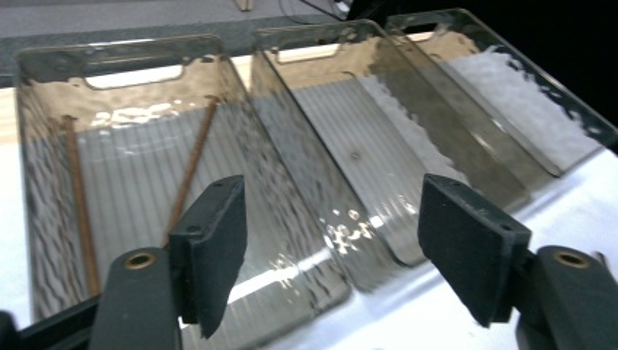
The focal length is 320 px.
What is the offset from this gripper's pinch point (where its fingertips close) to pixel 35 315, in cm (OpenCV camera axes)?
(-13.7, 5.8, 3.3)

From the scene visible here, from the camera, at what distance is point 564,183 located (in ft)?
1.319

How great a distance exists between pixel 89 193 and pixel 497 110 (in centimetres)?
50.6

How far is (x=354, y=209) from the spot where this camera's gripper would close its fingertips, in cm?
12.1

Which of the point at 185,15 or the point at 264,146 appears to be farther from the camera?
the point at 185,15

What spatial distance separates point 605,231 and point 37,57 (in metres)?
0.595

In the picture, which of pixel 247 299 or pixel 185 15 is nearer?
pixel 247 299

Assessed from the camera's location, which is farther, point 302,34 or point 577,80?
point 577,80

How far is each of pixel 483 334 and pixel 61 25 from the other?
1.754 m

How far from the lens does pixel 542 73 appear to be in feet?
1.302

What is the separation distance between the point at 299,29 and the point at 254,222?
0.677 ft

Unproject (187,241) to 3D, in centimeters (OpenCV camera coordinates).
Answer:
(-2.6, 1.4, 6.7)

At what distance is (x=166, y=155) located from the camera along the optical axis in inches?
11.71

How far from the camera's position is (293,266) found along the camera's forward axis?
0.265 metres

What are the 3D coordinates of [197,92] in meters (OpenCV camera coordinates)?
(-0.120, -0.089, 0.339)

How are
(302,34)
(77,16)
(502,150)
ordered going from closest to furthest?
(502,150)
(302,34)
(77,16)

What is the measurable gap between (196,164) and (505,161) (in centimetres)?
30.5

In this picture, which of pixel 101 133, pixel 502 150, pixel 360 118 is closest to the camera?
pixel 101 133

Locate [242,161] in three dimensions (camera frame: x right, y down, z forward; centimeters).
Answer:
(-6.5, -1.4, 31.1)

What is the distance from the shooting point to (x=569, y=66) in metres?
0.854

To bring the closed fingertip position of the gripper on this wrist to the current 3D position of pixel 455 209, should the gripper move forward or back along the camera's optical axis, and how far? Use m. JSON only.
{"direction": "back", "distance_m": 0.031}

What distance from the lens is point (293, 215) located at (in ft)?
0.781

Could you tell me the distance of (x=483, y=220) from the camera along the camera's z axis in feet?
0.239

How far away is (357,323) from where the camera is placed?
0.252 m

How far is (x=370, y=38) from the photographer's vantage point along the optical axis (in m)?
0.378

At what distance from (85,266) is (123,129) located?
0.136m

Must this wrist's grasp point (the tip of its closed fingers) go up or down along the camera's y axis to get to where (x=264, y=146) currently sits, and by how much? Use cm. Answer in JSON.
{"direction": "up", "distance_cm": 3.1}
